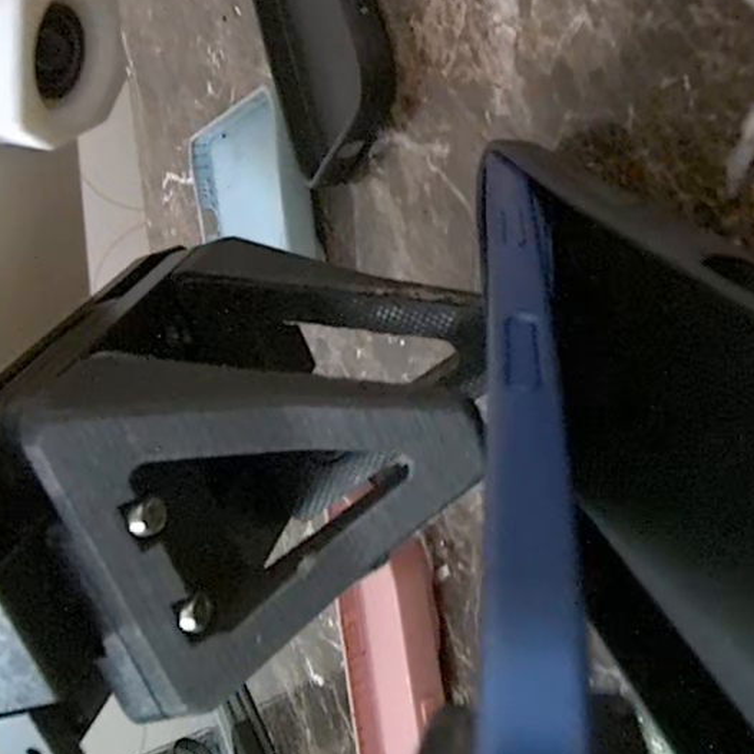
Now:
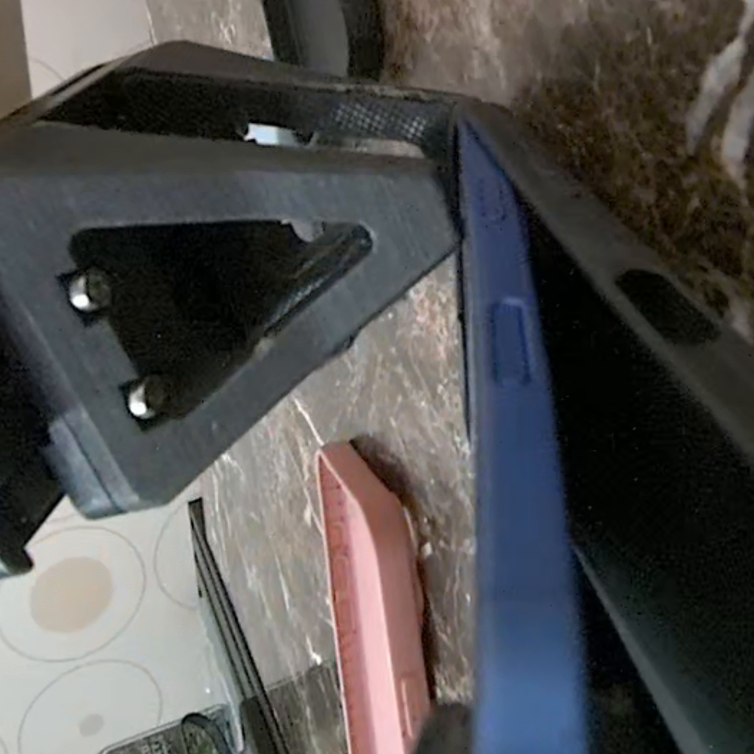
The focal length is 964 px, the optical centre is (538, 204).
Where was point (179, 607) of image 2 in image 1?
hidden
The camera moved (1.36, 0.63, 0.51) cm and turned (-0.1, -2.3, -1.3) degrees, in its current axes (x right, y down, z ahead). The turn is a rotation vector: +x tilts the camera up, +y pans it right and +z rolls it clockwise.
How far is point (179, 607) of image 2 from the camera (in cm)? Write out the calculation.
Match in image 1: hidden, so can't triangulate
Estimated depth ≈ 78.4 cm
